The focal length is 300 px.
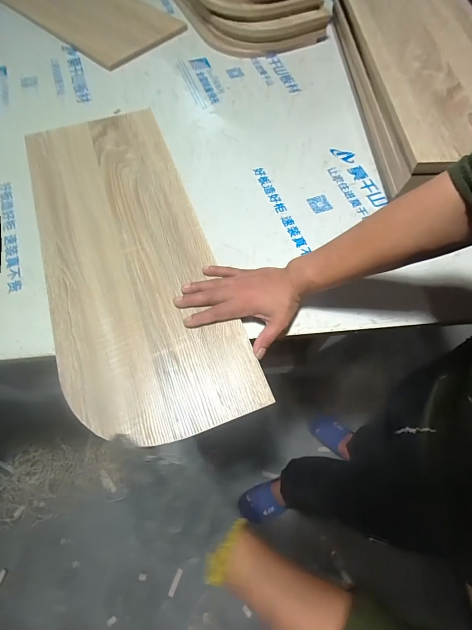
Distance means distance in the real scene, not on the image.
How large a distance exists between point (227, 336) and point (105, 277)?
7.80 inches

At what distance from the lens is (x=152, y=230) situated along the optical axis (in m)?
0.463

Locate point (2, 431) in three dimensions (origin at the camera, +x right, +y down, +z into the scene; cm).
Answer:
(-88.6, 44.0, 114.4)

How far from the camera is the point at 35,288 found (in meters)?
0.435

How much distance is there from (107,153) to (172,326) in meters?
0.360

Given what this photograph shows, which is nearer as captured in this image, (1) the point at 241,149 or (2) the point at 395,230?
(2) the point at 395,230

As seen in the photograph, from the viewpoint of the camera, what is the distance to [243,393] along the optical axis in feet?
1.192

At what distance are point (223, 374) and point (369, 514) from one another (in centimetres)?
44.8

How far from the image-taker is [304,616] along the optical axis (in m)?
0.226

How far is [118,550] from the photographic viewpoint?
0.963m

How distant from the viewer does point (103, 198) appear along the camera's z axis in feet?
1.617

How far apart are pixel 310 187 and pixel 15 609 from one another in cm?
141.9

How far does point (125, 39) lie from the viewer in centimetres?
69.4

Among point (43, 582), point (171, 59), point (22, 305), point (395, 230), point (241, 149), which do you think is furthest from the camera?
point (43, 582)

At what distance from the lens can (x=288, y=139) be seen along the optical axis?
1.868 feet

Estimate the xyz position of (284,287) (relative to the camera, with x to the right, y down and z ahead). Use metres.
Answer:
(0.062, -0.035, 0.386)

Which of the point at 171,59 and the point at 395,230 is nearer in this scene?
the point at 395,230

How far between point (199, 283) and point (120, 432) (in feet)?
0.677

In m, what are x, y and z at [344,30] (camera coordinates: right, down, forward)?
(0.217, -0.569, 0.601)

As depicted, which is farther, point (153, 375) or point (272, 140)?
point (272, 140)

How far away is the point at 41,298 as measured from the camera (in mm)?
428

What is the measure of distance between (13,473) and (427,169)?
4.701 feet

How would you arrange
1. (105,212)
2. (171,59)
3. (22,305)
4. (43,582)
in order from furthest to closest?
(43,582), (171,59), (105,212), (22,305)
